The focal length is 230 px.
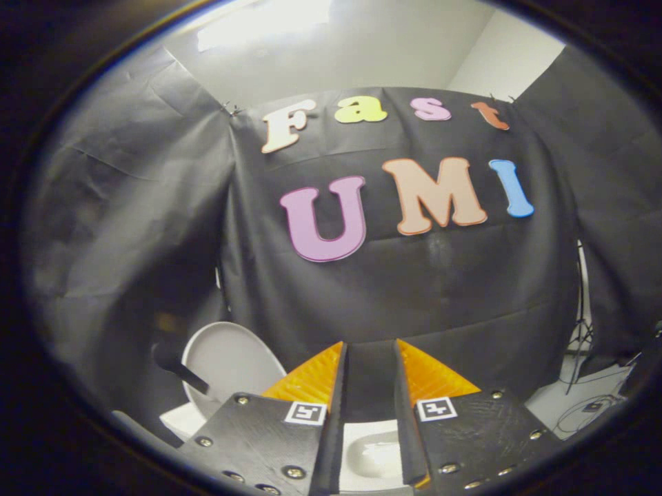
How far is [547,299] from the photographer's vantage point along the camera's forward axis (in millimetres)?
553

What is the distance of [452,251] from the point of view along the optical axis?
69.1cm

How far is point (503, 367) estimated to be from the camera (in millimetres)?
535

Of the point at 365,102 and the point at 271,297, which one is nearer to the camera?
the point at 271,297

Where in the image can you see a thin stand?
[580, 331]

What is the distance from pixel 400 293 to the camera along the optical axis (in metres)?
0.698

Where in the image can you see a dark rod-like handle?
(178, 366)

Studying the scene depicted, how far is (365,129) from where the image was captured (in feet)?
2.791

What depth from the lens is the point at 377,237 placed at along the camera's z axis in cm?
75.2

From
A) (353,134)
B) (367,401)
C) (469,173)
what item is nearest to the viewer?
(367,401)

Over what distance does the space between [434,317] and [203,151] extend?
1.131m

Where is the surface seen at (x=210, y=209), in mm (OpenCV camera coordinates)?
(-435, -160, 719)

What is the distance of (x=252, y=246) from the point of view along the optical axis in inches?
32.60

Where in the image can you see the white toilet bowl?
(370, 451)

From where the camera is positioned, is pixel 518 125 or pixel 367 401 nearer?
pixel 367 401

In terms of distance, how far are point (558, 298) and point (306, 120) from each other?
1448mm

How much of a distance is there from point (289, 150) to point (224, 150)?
0.308 metres

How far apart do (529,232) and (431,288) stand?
0.505 meters

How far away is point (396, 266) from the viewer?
2.361ft

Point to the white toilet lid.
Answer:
(225, 362)

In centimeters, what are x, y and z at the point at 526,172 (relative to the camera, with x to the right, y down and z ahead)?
(87.8, -42.8, 69.8)

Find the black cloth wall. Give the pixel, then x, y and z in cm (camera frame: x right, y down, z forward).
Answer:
(405,289), at (23.9, 15.7, 69.8)
